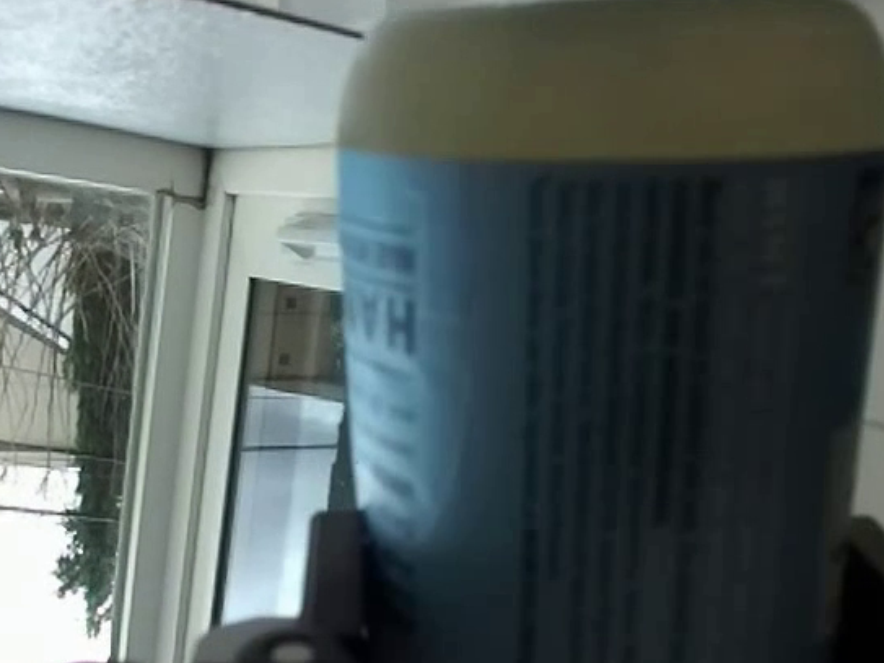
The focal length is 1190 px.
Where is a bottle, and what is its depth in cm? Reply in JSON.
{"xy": [619, 388], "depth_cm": 12.1}
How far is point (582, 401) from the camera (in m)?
0.122
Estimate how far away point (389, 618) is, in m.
0.138
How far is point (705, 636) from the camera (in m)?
0.127
